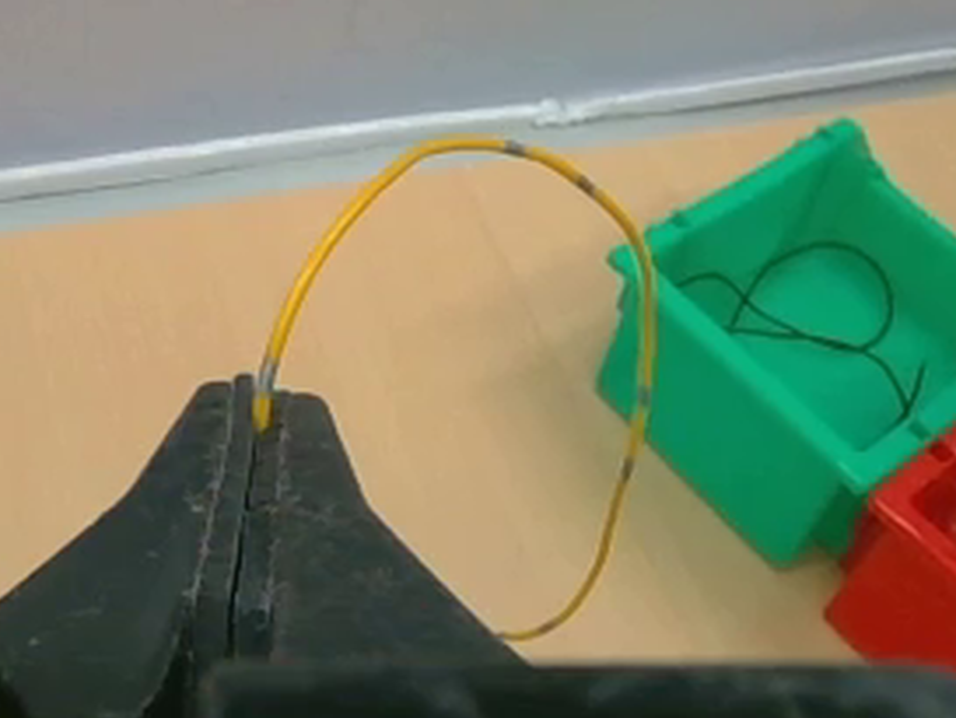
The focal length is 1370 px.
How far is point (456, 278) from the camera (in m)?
0.580
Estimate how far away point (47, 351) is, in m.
0.535
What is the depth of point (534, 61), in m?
0.647
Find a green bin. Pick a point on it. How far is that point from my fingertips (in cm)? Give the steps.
Where the fingertips would meet: pixel (264, 414), depth ≈ 14.9 cm
Green bin: pixel (786, 422), depth ≈ 44.8 cm
Forward = object depth - fingertip depth = 44.8 - 14.9 = 29.9 cm
Right of the fingertips ≈ 15.9 cm
Down from the fingertips ≈ 3.5 cm
Straight-line distance = √(forward² + right² + down²) = √(29.9² + 15.9² + 3.5²) = 34.0 cm
